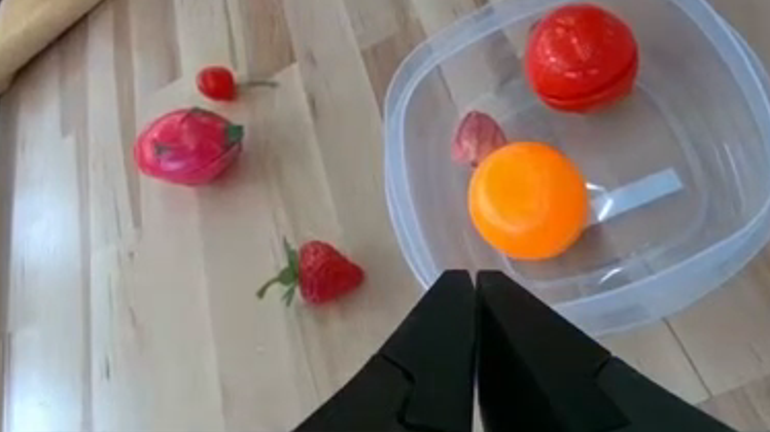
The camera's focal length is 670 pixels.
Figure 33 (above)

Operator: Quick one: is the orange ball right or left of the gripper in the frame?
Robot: Right.
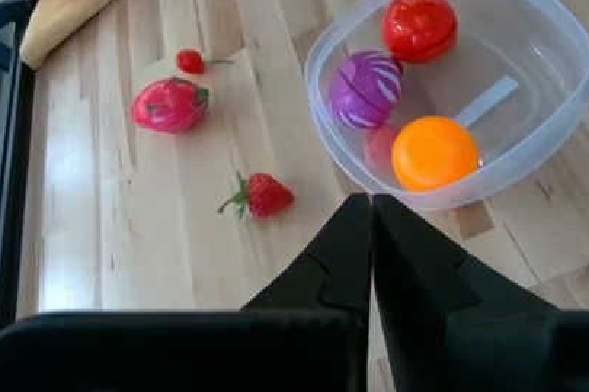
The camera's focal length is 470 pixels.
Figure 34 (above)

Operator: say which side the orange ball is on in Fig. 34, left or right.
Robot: Right.
